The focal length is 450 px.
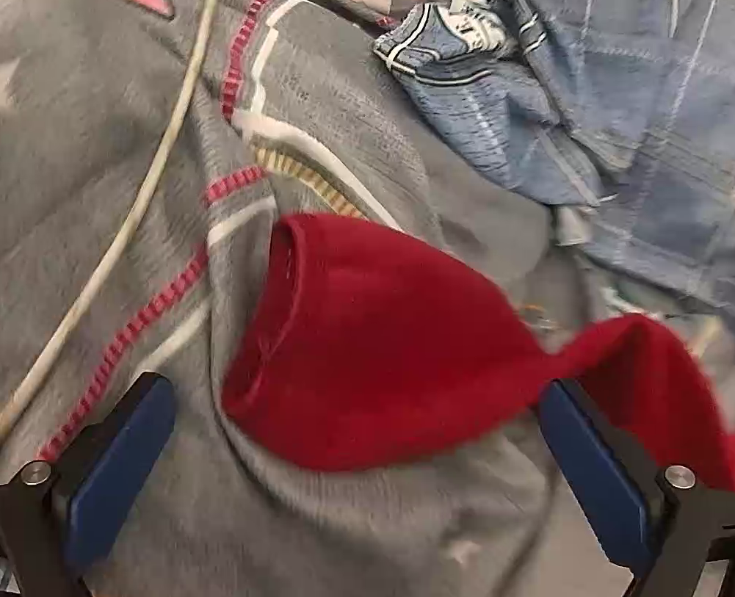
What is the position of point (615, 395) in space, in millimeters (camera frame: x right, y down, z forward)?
(113, 46, 182)

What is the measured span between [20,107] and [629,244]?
37.9 centimetres

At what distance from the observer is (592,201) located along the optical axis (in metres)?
0.293

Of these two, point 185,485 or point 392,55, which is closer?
point 185,485

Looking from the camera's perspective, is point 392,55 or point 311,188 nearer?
point 311,188

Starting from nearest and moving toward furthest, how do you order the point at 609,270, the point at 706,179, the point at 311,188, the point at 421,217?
the point at 311,188, the point at 421,217, the point at 706,179, the point at 609,270

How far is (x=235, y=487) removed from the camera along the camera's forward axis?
0.113 metres

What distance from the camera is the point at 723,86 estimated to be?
0.233m

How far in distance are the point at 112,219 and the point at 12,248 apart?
2.7cm

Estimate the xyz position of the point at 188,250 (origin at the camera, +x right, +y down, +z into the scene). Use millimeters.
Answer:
(-47, -12, 112)

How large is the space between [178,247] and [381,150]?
3.47 inches

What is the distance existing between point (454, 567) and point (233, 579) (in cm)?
9.3

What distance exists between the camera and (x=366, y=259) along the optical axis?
0.138 meters

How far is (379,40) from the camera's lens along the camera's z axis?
191 millimetres

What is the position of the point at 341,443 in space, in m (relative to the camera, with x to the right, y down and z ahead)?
(-0.008, 0.044, 0.133)

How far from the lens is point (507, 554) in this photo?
16.0cm

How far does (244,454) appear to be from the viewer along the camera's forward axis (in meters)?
0.117

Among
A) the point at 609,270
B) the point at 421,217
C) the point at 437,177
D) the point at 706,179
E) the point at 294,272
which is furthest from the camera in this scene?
the point at 609,270

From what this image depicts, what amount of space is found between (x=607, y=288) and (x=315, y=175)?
10.69 inches

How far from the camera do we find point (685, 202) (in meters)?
0.277

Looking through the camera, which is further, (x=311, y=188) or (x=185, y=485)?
(x=311, y=188)

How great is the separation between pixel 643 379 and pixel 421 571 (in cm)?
12.5

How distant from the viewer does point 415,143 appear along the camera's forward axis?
0.660 ft
